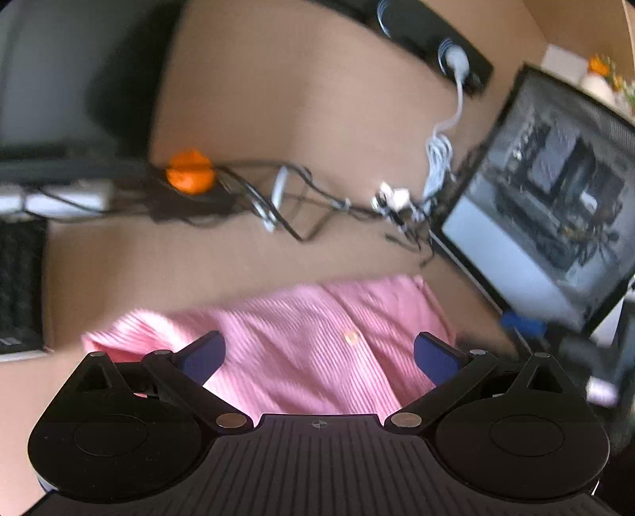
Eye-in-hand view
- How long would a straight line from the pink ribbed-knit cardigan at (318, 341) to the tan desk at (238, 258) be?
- Approximately 14.9 cm.
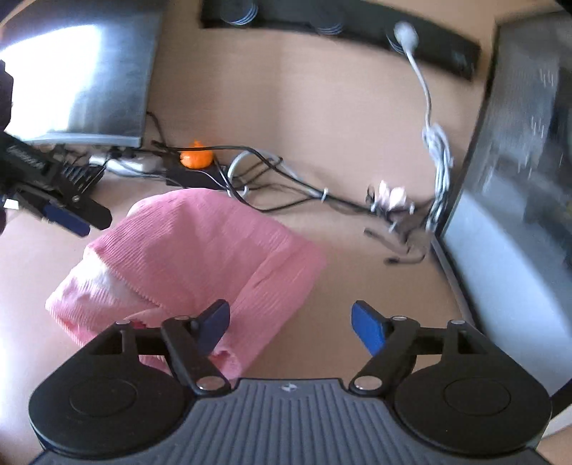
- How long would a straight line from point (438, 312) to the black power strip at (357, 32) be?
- Approximately 42.4 cm.
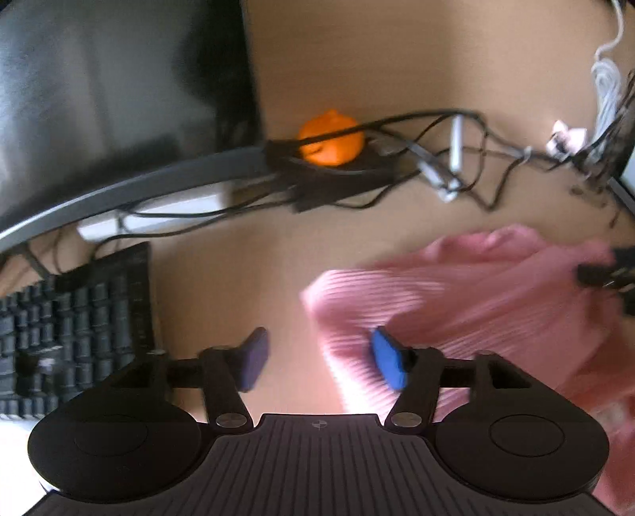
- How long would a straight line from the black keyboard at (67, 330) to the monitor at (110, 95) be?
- Approximately 16.0 cm.
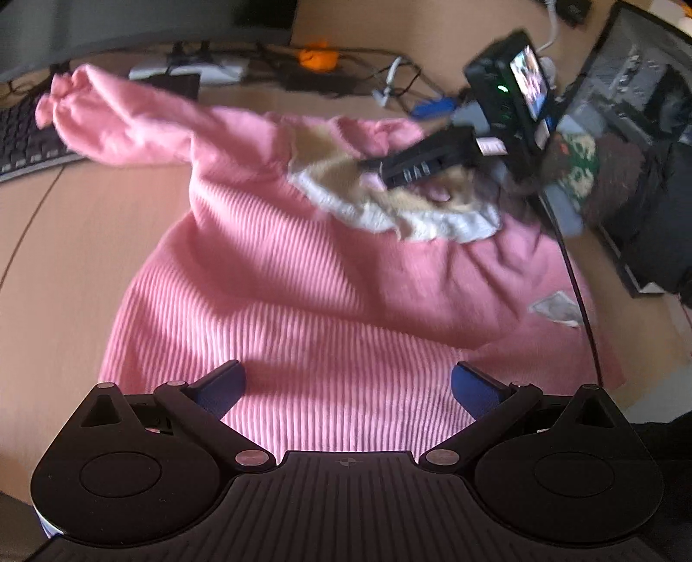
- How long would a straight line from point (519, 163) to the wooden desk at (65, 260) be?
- Approximately 33.8 cm.
